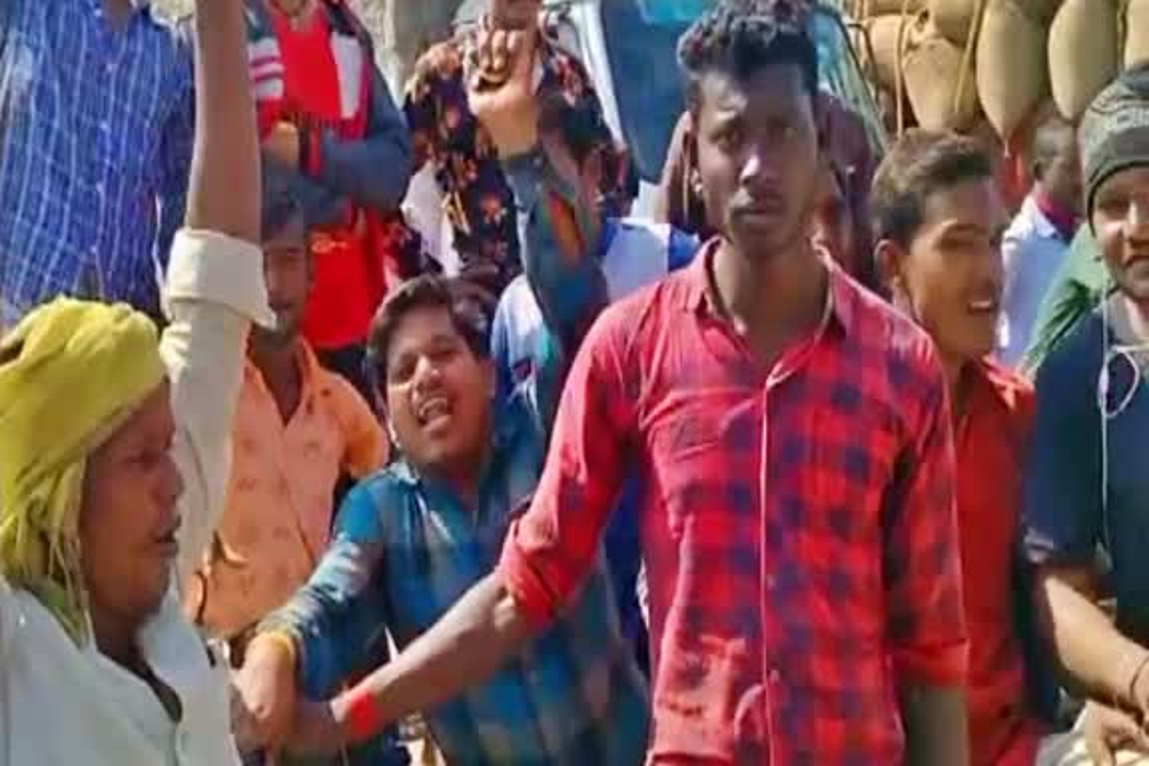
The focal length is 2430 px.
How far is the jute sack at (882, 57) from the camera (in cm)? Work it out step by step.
Endpoints: (890, 14), (888, 89)
Real size: about 33.0 cm
Apparent size = sqrt((890 - 888)^2 + (89 - 14)^2) = 75 px
Depth = focal length * real size / apparent size = 2430 * 33.0 / 75 = 1069.2 cm
